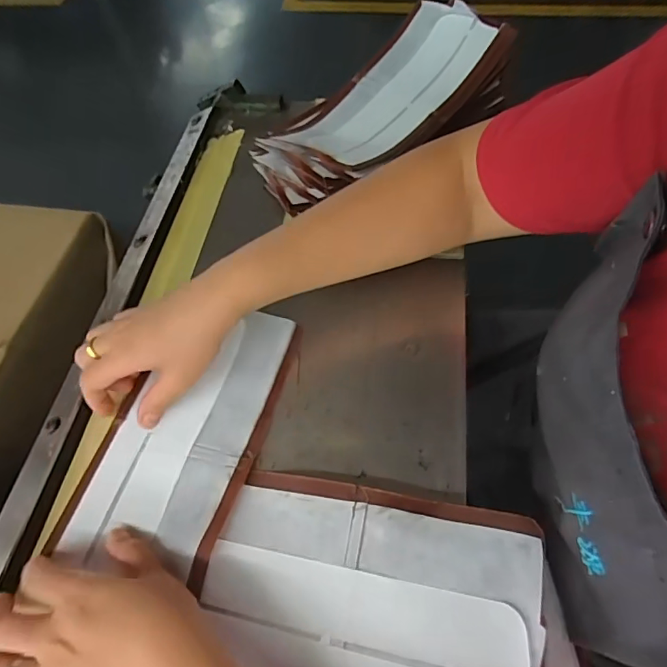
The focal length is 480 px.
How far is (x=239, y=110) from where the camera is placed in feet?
1.84

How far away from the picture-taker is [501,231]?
35.6 centimetres

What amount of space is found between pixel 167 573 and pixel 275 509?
7.1 cm

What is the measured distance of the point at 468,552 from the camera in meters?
0.28

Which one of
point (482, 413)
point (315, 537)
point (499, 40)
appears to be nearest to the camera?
point (315, 537)

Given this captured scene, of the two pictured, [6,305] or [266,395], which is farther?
[6,305]

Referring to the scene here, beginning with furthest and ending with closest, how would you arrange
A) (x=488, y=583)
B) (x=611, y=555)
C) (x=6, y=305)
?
1. (x=6, y=305)
2. (x=488, y=583)
3. (x=611, y=555)

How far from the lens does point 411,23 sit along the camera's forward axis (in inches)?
18.52

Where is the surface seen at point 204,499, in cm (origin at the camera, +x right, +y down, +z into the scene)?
(-8.5, 11.0, 33.2)

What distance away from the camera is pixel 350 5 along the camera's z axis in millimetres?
2413

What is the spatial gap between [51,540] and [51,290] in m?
0.39

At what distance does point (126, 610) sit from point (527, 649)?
21.3 centimetres

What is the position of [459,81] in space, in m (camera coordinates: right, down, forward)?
(0.120, -0.240, 0.442)

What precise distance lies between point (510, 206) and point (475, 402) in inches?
10.87

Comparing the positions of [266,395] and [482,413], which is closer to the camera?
[266,395]

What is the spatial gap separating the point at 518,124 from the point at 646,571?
9.81 inches

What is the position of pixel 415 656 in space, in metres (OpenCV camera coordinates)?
(0.045, 0.174, 0.267)

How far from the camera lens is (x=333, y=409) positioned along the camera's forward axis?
362 millimetres

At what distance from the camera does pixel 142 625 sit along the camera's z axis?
0.26 m

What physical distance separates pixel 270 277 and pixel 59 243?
1.510ft

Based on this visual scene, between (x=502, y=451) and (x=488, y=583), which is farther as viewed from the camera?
(x=502, y=451)

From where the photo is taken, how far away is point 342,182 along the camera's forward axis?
1.300 feet

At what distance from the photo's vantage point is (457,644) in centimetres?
26.6
